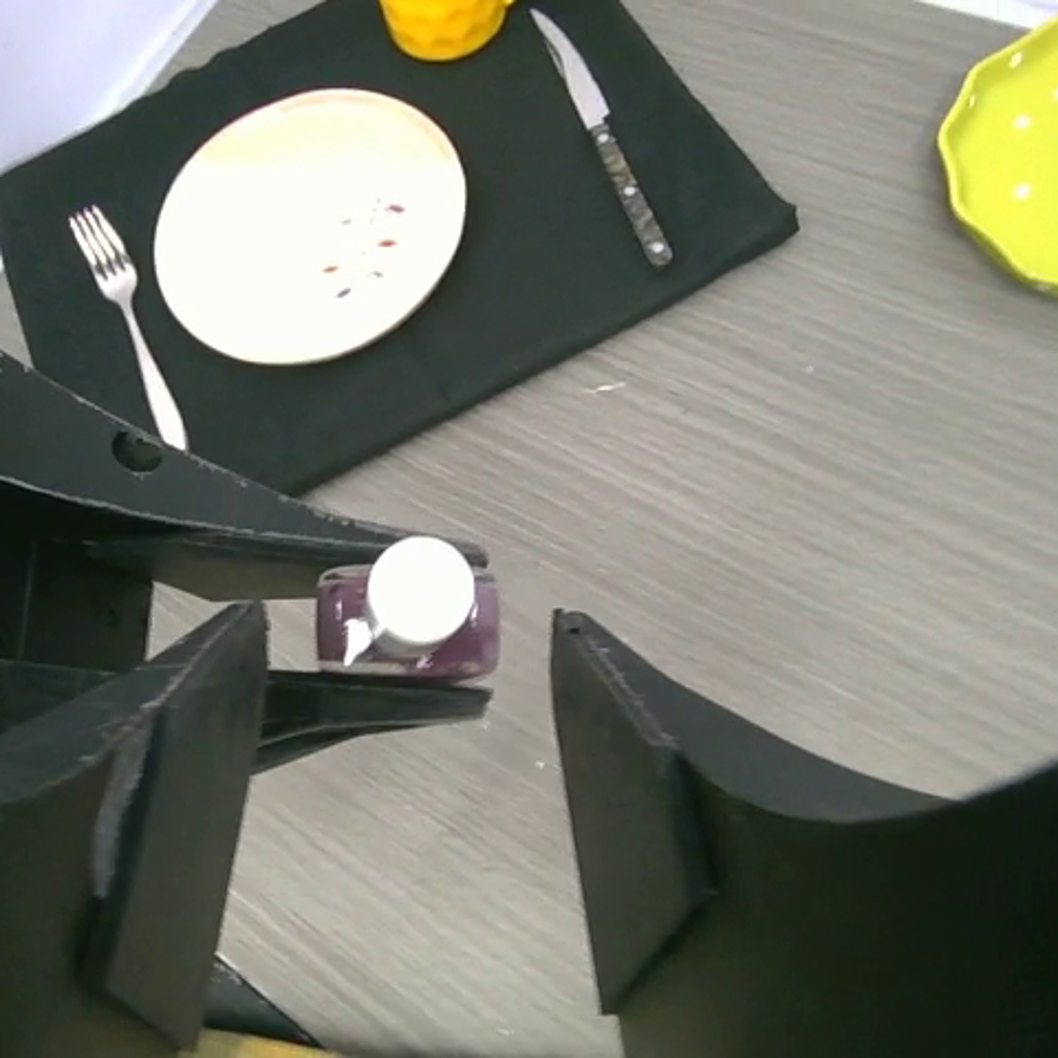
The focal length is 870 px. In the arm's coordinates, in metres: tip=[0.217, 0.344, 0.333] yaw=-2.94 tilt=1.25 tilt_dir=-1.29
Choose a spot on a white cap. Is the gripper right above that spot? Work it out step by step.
White cap: pixel (419, 578)
Where the gripper would land: (399, 632)
Error right in the picture ~ 0.009 m
Error up in the picture ~ 0.000 m
Picture right, in the arm's axes = (cos(yaw), sin(yaw)) = (cos(-2.94), sin(-2.94)) = (-0.980, -0.200)
Picture up, in the arm's axes = (-sin(yaw), cos(yaw)) = (0.200, -0.980)
Move = error right * picture right + error up * picture up = 0.009 * (-0.980, -0.200) + 0.000 * (0.200, -0.980) = (-0.009, -0.002) m
New position = tip + move = (0.217, 0.344) + (-0.009, -0.002) = (0.208, 0.342) m
Distance to move = sqrt((-0.009)**2 + (-0.002)**2) = 0.009 m
Lined up (within 0.02 m)? 0.009 < 0.02, so yes
